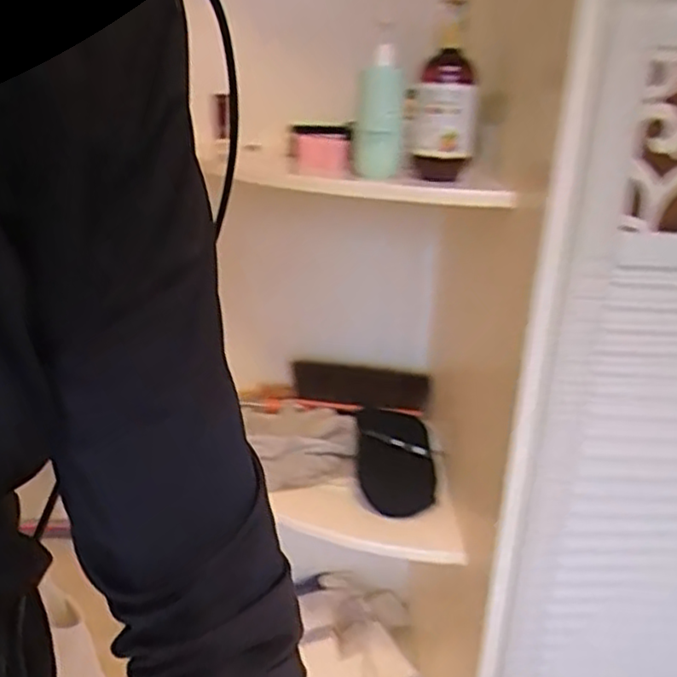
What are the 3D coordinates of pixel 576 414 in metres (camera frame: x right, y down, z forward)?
(0.275, 0.088, 0.783)

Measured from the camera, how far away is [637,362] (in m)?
0.743

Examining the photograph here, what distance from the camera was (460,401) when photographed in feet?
4.627

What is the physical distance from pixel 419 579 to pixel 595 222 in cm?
102.4

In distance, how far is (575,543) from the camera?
82.3cm

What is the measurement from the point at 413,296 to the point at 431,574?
2.053 ft

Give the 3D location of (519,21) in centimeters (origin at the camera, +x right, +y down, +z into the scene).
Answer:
(25.7, -44.9, 96.1)

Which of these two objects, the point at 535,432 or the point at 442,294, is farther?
the point at 442,294

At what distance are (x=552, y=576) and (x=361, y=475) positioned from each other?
13.59 inches

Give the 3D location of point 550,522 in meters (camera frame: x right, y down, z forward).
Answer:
(0.257, 0.223, 0.821)

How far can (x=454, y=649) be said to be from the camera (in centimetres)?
132.4

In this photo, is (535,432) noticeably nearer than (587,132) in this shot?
No

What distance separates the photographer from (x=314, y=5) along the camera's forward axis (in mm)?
1002

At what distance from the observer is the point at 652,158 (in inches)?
26.68

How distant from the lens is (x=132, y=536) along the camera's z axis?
0.275m

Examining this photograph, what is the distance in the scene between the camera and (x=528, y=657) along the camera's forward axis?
35.41 inches

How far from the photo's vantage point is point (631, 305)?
27.89 inches

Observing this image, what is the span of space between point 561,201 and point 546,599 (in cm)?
50.0

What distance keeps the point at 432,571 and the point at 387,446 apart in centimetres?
50.2

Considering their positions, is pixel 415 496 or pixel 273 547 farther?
pixel 415 496

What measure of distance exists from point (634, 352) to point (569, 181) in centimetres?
20.7

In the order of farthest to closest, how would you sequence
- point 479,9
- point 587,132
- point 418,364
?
1. point 418,364
2. point 479,9
3. point 587,132

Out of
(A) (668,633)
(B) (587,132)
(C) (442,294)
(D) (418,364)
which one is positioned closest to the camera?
(B) (587,132)
